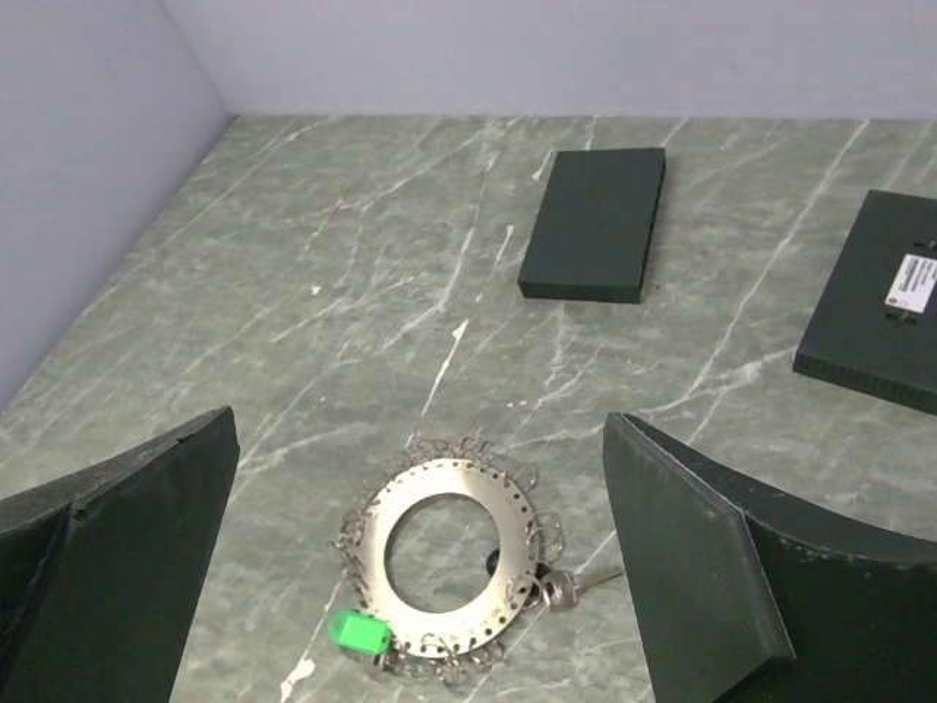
axial distance tip to the small green-tagged key @ 357,630: 1.9 inches
the small green-tagged key @ 357,630 side relative to gripper (left/right): left
the silver key @ 564,585 horizontal side vs hand: right
the silver key @ 564,585 depth estimate: 16.2 inches
